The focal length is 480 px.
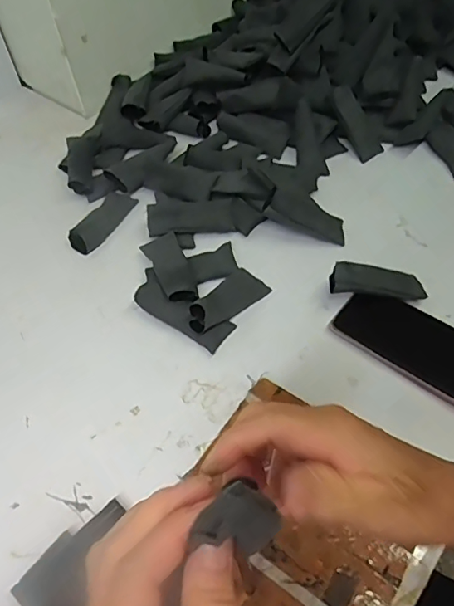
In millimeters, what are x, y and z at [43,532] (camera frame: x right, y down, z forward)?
(-151, 189, 399)

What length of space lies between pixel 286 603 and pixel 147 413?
0.644 ft

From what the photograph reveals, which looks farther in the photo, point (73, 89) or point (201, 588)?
point (73, 89)

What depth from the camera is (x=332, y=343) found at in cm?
49.6

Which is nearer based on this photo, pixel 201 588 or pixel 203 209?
pixel 201 588

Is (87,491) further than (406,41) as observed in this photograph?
No

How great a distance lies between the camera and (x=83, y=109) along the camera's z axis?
2.505ft

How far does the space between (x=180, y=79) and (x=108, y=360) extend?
18.42 inches

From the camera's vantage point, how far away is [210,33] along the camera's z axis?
0.884m

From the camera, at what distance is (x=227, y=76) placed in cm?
70.0

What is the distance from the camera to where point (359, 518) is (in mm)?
201

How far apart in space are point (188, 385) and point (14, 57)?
665 mm

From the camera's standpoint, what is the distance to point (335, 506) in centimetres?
19.8

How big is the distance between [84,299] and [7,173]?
0.255m

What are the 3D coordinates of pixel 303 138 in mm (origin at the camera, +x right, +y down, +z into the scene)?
(105, -227, 666)

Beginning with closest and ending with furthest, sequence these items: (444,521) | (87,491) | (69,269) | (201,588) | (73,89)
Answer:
1. (201,588)
2. (444,521)
3. (87,491)
4. (69,269)
5. (73,89)

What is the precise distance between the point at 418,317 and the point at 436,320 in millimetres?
18

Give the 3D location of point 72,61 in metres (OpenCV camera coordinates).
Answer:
(-0.227, -0.355, 0.712)

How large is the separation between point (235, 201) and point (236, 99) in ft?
0.612

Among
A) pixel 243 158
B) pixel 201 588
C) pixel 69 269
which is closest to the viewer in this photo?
pixel 201 588

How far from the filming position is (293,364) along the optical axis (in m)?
0.489

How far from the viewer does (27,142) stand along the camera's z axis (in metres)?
0.722

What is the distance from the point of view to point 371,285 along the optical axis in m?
0.508
